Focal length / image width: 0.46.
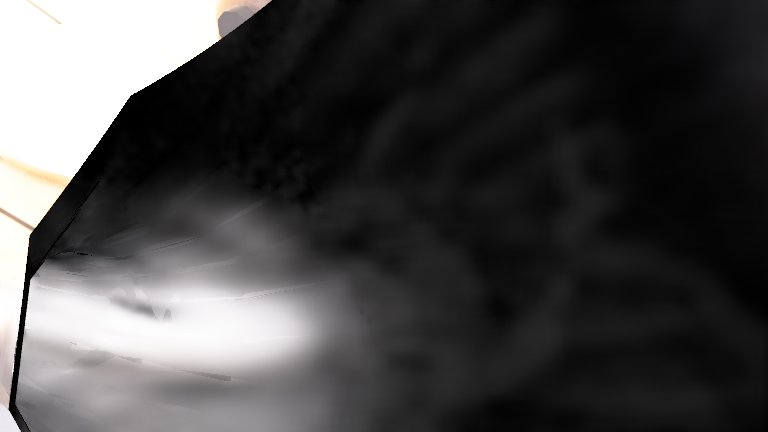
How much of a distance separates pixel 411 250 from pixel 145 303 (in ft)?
0.249

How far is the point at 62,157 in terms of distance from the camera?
228 millimetres

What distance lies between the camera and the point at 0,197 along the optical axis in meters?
0.213

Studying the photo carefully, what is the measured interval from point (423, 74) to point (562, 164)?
0.036 feet

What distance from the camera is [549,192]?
26 mm

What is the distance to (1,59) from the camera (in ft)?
0.765

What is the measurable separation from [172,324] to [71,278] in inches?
2.06

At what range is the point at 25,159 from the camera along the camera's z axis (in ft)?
0.713

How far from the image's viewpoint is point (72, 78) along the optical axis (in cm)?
25.1

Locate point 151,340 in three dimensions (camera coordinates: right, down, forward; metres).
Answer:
(-0.050, 0.027, 0.079)

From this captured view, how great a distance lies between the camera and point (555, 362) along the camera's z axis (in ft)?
0.079

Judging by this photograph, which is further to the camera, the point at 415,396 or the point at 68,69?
the point at 68,69

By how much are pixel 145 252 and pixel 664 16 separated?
0.079 meters

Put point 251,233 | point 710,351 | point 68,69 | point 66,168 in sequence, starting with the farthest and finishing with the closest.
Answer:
point 68,69 > point 66,168 > point 251,233 > point 710,351

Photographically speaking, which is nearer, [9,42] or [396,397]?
[396,397]

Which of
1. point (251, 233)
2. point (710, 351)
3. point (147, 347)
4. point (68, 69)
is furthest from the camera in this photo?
point (68, 69)

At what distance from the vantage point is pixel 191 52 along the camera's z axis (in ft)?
1.068

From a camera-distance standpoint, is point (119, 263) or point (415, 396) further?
point (119, 263)

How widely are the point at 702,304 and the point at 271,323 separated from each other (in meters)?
0.049

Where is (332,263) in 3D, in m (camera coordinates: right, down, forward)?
(-0.006, 0.006, 0.044)

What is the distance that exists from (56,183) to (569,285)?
0.986 feet

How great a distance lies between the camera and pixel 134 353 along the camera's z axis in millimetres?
79

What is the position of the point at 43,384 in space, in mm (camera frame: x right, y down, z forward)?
(-72, 36, 78)
